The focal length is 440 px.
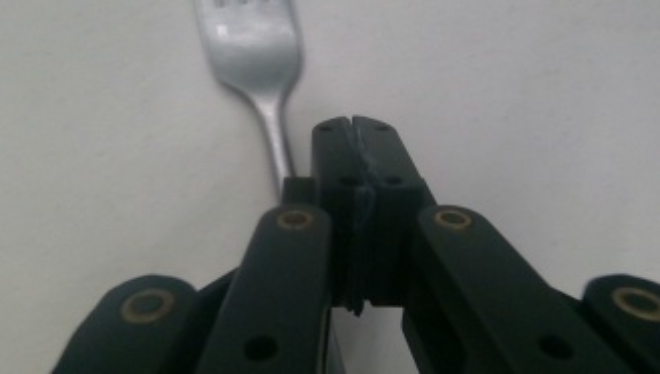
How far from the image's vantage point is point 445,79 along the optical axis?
0.121 meters

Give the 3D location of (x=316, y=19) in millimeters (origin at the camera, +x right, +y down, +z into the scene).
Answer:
(-4, -44, 115)

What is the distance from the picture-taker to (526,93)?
0.412 feet

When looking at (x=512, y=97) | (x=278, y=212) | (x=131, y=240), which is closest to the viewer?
(x=278, y=212)

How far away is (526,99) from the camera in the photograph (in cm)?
12.5

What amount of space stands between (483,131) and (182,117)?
3.16 inches

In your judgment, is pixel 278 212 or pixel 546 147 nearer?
pixel 278 212

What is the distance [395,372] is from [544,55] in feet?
0.323

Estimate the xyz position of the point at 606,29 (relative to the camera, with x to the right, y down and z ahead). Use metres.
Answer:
(0.083, -0.048, 0.134)

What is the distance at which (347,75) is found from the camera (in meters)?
0.115

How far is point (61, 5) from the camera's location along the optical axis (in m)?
0.105

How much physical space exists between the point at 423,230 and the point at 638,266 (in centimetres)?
9.1

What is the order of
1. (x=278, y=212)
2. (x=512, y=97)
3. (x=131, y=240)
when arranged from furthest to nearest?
(x=512, y=97), (x=131, y=240), (x=278, y=212)

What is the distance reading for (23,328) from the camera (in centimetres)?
9.6

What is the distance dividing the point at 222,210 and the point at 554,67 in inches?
4.02

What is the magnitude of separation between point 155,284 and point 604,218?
123mm

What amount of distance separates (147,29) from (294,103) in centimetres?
4.0

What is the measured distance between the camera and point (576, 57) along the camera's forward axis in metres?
0.130

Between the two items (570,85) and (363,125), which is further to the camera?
(570,85)

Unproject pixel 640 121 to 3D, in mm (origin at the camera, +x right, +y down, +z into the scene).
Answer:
(94, -20, 134)

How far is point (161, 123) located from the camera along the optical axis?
0.349 ft

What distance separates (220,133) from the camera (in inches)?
4.27

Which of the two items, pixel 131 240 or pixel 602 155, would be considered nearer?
pixel 131 240
